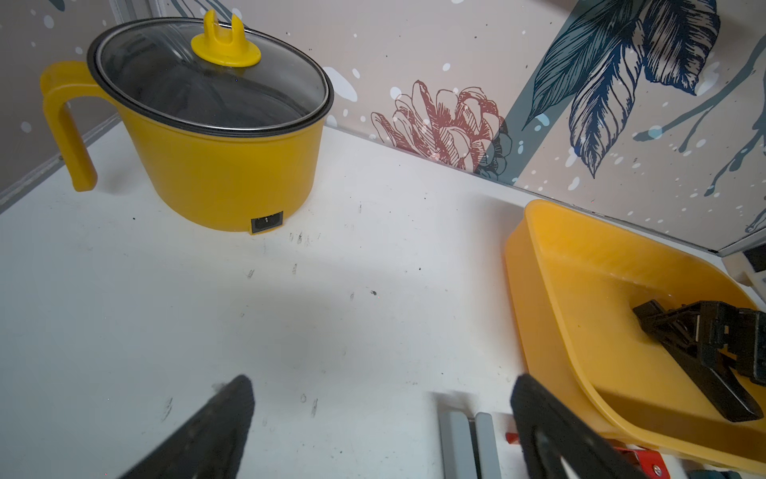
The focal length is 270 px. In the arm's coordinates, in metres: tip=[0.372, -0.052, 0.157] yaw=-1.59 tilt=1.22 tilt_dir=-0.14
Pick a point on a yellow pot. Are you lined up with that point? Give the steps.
Yellow pot: at (229, 150)
Where the gripper would land if it went straight down: (321, 440)
Error right in the image ≈ -0.104 m
Error up in the image ≈ 0.146 m
Image right, in the arm's axes = (cos(yaw), sin(yaw)) = (cos(-1.59), sin(-1.59)) = (-0.019, -1.000)
Image up, in the arm's axes = (-sin(yaw), cos(yaw)) = (1.000, -0.019)
Move = error right × image right + error up × image up = -0.104 × (-0.019, -1.000) + 0.146 × (1.000, -0.019) = (0.148, 0.101) m
Goal = tip + move = (0.372, -0.052) + (0.148, 0.101) = (0.520, 0.049) m
Distance to move = √(0.148² + 0.101²) = 0.179 m
Lined up (within 0.02 m)? 0.179 ≥ 0.02, so no
